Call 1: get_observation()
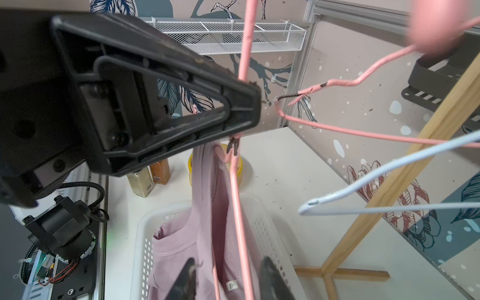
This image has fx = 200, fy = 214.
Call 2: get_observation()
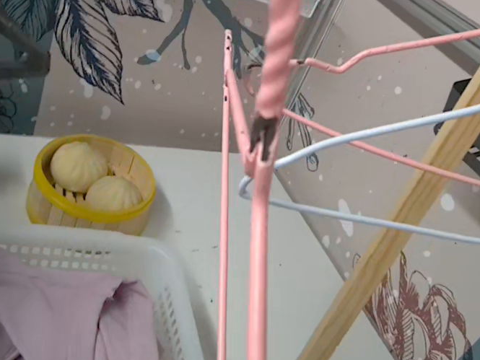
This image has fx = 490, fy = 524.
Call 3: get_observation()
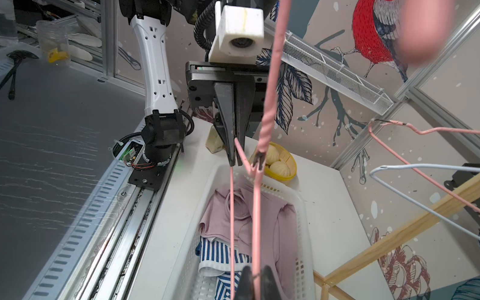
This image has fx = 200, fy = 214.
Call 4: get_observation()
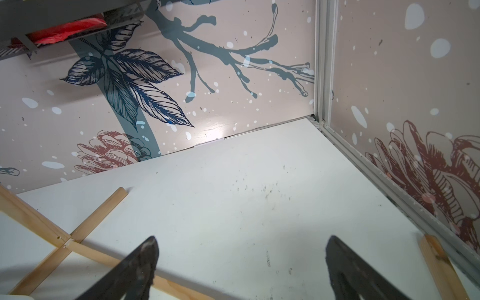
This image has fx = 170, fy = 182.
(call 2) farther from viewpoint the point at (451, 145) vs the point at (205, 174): the point at (205, 174)
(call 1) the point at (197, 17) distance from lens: 553 mm
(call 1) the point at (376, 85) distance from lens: 591 mm
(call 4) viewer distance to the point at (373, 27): 323 mm
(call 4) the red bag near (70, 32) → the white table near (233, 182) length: 399 mm
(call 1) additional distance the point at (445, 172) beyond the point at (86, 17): 427 mm
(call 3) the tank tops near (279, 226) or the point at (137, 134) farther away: the point at (137, 134)
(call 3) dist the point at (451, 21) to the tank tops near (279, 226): 829 mm
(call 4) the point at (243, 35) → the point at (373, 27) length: 303 mm
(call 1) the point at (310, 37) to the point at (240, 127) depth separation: 625 mm
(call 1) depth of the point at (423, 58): 365 mm
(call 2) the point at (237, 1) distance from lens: 860 mm
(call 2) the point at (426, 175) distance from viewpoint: 388 mm
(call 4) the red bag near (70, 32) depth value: 293 mm
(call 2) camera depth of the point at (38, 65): 313 mm
